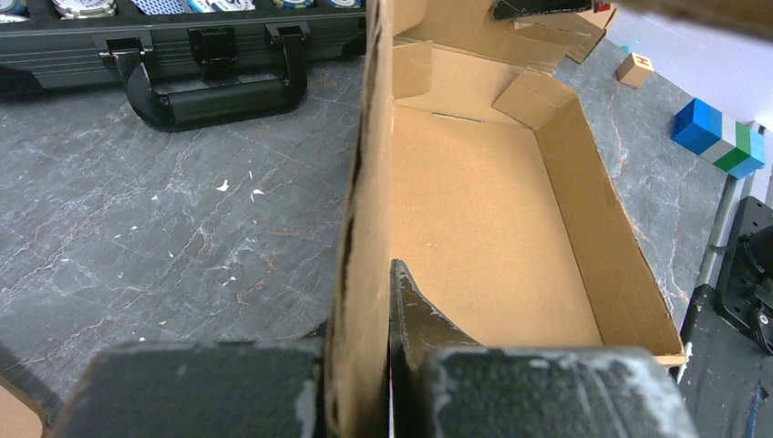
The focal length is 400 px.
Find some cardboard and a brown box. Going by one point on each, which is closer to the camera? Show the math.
Cardboard: pixel (484, 203), depth ≈ 35.3 cm
Brown box: pixel (634, 70), depth ≈ 52.7 cm
Compare the depths: 35.3 < 52.7
Closer to the camera: cardboard
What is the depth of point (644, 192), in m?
0.426
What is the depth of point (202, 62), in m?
0.312
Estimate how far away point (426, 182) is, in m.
0.346
